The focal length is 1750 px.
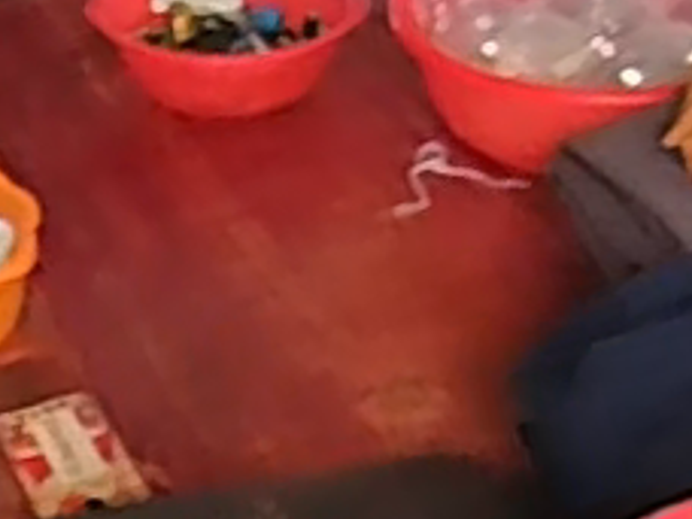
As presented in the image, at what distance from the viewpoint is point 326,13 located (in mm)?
1621

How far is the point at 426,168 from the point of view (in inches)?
59.34

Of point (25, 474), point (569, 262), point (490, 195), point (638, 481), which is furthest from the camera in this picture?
point (490, 195)

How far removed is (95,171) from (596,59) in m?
0.427

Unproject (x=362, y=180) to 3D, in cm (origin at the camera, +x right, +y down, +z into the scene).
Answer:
(1.4, -6.7, 150.1)

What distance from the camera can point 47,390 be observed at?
48.61 inches

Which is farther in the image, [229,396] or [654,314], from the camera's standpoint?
[229,396]

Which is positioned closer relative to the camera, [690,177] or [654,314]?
[654,314]

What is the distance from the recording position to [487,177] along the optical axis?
58.36 inches

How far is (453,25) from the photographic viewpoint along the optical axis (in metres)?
1.483

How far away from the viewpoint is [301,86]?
1542 millimetres

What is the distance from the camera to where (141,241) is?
1374mm

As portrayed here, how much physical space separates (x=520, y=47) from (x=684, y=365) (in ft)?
1.644

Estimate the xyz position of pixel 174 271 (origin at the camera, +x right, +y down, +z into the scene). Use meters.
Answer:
(-0.130, 0.009, 1.331)

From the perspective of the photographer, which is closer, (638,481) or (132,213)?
(638,481)

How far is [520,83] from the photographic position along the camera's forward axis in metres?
1.457

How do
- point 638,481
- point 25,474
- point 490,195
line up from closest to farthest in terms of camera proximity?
point 638,481, point 25,474, point 490,195

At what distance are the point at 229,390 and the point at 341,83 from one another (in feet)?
1.389

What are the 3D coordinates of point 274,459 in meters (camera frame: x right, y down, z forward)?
(-0.048, 0.133, 1.173)

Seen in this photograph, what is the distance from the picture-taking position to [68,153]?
1514 mm

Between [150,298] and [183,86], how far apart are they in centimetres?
30.6

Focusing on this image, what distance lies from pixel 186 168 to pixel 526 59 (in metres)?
0.301

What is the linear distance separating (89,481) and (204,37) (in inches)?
21.88
